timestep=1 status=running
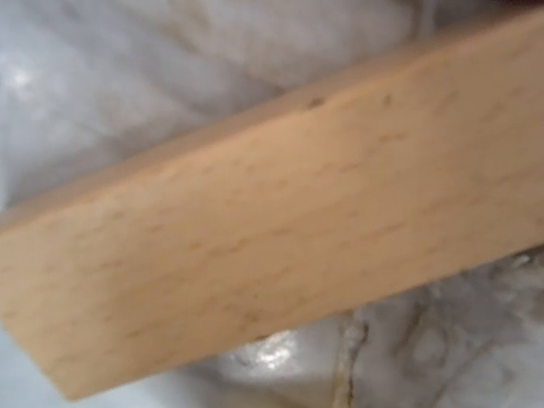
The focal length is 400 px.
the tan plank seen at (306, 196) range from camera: 51 mm
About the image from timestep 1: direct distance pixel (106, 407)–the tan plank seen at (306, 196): 66 mm
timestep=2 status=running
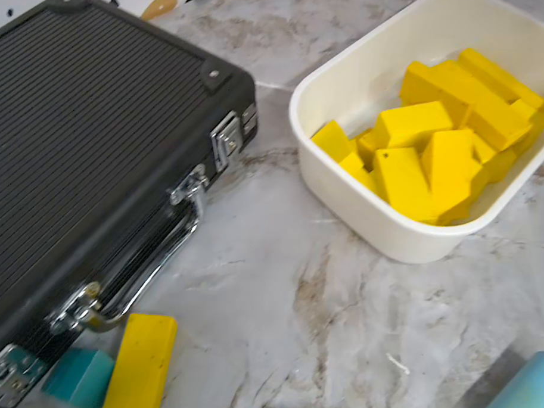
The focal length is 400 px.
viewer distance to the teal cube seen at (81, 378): 222 mm
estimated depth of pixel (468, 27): 384 mm
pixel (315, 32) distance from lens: 446 mm
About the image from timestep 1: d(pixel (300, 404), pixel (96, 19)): 76 mm
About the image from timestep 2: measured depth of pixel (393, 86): 391 mm
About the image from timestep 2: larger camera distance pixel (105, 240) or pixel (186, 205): pixel (186, 205)
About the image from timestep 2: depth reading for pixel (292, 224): 315 mm
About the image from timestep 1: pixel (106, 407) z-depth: 84 mm
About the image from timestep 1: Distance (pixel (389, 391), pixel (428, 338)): 15 mm
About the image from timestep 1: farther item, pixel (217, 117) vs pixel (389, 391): pixel (389, 391)
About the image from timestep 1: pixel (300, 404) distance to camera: 85 mm
